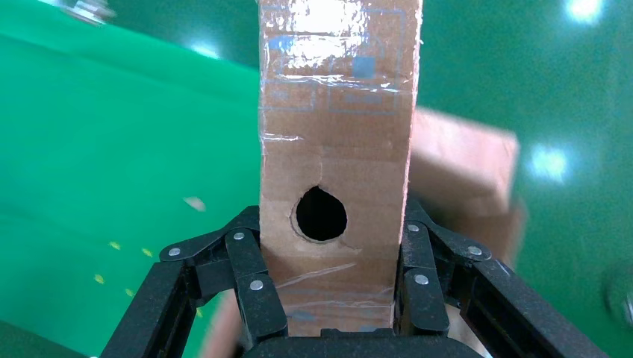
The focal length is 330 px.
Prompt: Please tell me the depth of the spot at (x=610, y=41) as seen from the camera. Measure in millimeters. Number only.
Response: 530

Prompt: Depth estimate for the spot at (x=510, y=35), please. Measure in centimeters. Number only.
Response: 53.7

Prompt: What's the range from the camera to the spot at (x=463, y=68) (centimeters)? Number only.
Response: 53.6

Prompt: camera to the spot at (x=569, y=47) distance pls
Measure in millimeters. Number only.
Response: 532

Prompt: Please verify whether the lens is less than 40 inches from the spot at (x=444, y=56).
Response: yes

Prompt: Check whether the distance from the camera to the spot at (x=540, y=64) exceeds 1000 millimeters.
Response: no

